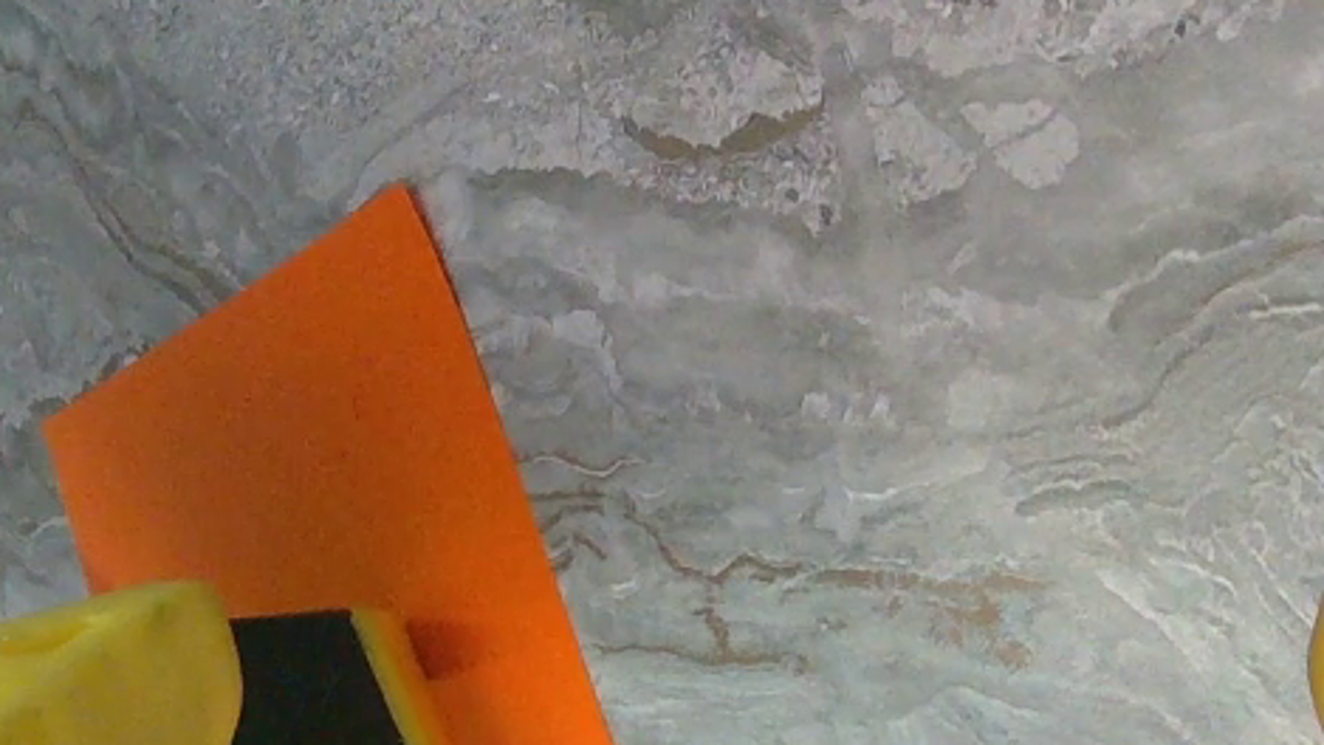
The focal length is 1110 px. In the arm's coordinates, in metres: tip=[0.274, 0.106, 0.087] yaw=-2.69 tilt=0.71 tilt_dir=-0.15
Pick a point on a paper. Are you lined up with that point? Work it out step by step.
Paper: pixel (280, 467)
Going straight down, the gripper lands at: (1076, 432)
Gap right in the picture ≈ -0.193 m
Gap up in the picture ≈ -0.033 m
Picture right, in the arm's axes = (cos(yaw), sin(yaw)) = (cos(-2.69), sin(-2.69)) = (-0.900, -0.436)
Picture up, in the arm's axes = (-sin(yaw), cos(yaw)) = (0.436, -0.900)
Move = gap right × picture right + gap up × picture up = -0.193 × (-0.900, -0.436) + (-0.033) × (0.436, -0.900) = (0.159, 0.114) m
New position = tip + move = (0.274, 0.106) + (0.159, 0.114) = (0.433, 0.220) m
Distance to move = √(0.159² + 0.114²) = 0.196 m
Lined up (within 0.02 m)? 0.196 ≥ 0.02, so no
